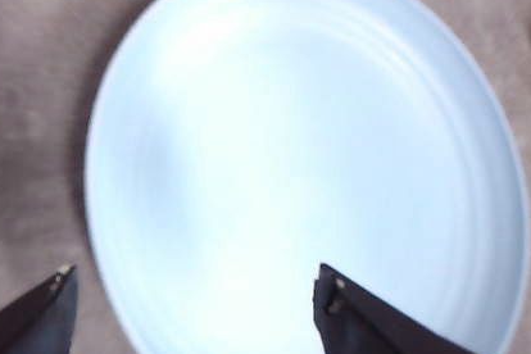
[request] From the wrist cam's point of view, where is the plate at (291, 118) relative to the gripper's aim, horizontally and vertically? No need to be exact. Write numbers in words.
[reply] Right: forty-three millimetres, up: one millimetre.
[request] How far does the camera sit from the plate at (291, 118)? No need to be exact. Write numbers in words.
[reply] Two hundred sixty-one millimetres.
